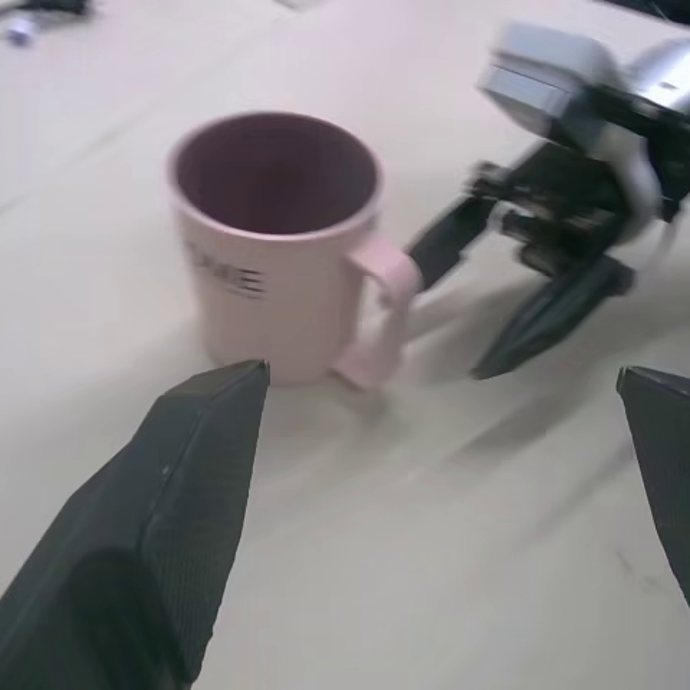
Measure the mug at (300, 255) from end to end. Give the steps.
Real size ≈ 11.4 cm
Edge pixels: (268, 113), (326, 371)
Size in pixels = √((326 - 268)² + (371 - 113)²) = 264 px
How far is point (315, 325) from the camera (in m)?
0.239
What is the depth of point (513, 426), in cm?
25.5
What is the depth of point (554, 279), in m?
0.244
